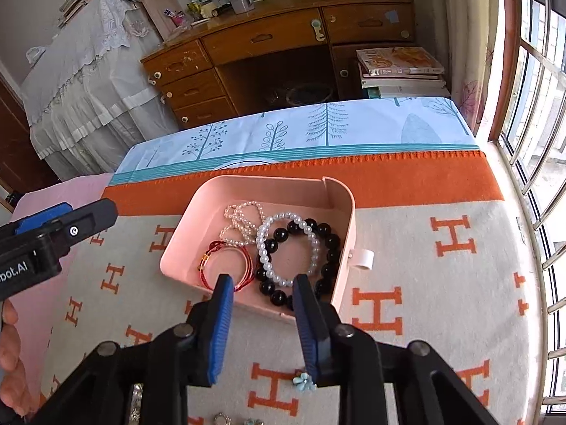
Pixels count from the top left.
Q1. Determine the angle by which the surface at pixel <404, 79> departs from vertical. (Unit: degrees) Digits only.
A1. 7

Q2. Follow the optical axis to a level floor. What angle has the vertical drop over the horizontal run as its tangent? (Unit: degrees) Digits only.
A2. 52

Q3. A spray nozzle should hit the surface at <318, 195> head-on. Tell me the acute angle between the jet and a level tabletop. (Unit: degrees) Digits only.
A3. 3

